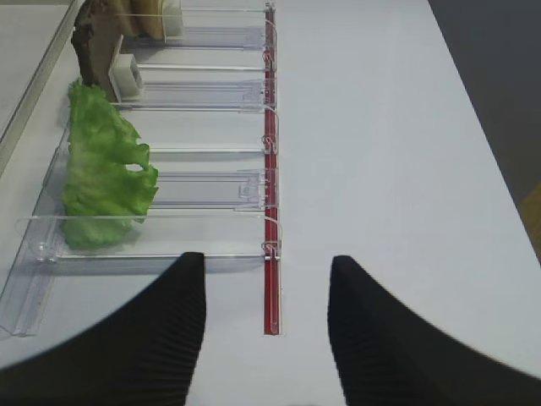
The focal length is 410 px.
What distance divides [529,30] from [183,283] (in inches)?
26.47

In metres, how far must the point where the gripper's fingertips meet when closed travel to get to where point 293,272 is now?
0.187

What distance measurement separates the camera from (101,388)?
0.178ft

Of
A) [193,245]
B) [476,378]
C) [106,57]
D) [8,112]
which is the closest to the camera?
[476,378]

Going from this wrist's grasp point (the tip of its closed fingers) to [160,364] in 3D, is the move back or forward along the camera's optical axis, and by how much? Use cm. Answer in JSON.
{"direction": "back", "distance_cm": 4.6}

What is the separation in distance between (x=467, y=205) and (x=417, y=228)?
52 mm

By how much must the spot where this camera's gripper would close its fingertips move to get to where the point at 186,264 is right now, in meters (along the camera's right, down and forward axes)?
(-0.022, -0.006, -0.016)

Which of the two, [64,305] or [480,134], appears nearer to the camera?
[64,305]

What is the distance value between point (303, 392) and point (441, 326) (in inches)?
4.14

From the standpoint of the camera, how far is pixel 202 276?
0.115 metres

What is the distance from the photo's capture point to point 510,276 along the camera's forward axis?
308mm

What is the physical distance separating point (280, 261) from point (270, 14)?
1.087ft

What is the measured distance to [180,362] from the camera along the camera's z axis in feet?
0.308

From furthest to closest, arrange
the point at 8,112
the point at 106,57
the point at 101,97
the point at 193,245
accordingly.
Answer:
the point at 8,112
the point at 106,57
the point at 193,245
the point at 101,97

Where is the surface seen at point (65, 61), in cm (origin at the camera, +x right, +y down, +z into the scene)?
(-22.0, -13.7, 44.2)

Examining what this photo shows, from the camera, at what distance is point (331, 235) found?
0.325m

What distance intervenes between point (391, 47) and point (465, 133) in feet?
0.462

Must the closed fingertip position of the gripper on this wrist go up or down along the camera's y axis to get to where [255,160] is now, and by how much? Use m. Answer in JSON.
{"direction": "up", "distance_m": 0.052}

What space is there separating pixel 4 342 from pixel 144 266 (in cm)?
9.7

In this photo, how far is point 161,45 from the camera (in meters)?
0.464

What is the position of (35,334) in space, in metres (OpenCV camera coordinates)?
(-0.156, 0.095, 0.275)

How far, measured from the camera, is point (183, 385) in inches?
3.92

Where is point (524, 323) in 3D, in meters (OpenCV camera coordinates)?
(0.174, 0.092, 0.288)

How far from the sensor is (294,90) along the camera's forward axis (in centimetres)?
42.5

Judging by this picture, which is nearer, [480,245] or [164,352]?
[164,352]

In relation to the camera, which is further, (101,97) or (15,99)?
(15,99)

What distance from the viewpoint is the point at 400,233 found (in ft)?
1.075
